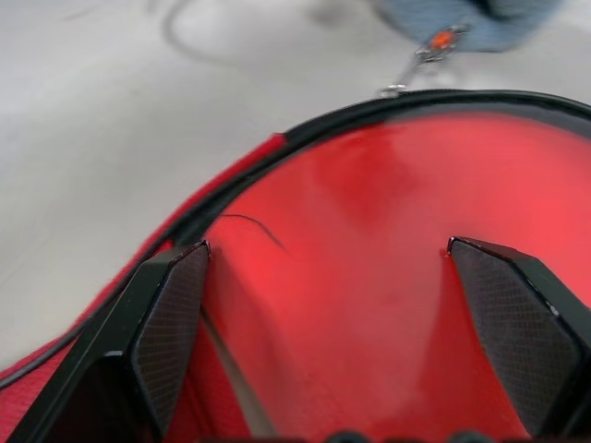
the spot at (182,264) z-depth (centimetres) ... 8
point-to-point distance the spot at (435,55)–the spot at (272,284) (centimetres) ... 13
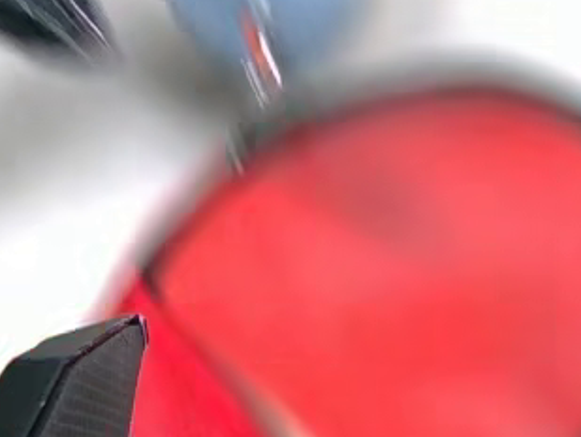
the spot at (316,48) z-depth (centimetres) ... 29
point-to-point distance the spot at (102,417)–the spot at (187,228) (centimetres) ... 17
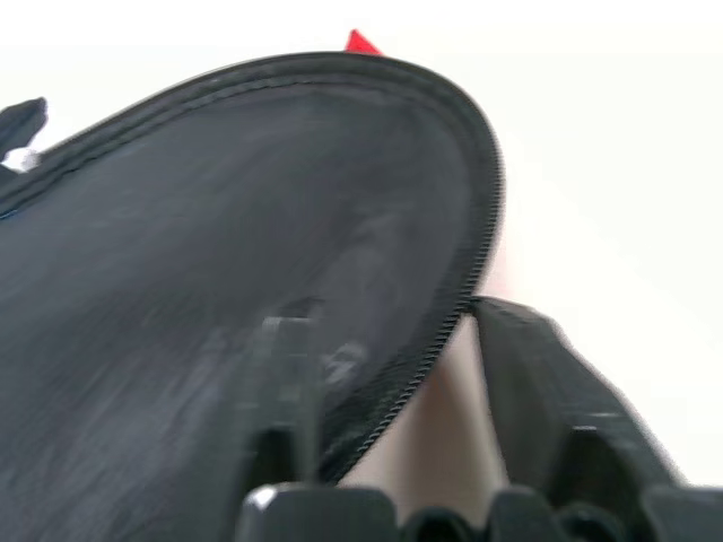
the spot at (420,343) z-depth (centimetres) ... 9
point-to-point distance the spot at (279,355)–the spot at (186,399) (centimetres) ... 5
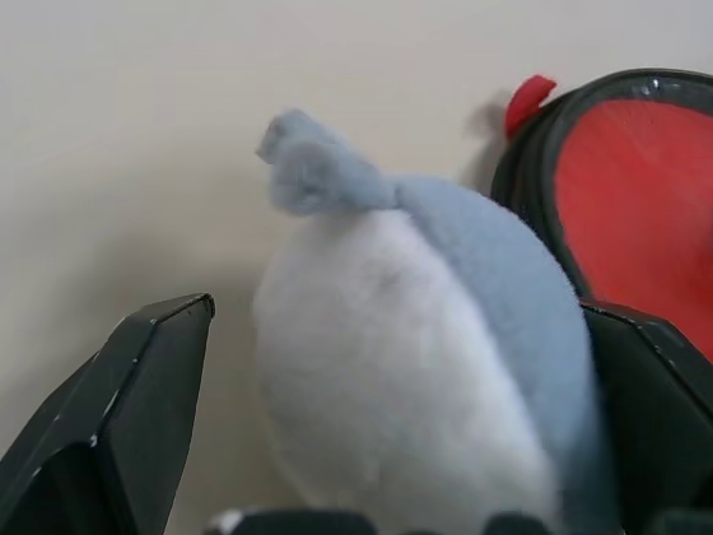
the spot at (638,229) z-depth (centimetres) ... 17
point-to-point distance the spot at (642,255)–the spot at (360,191) (centimetres) ... 12
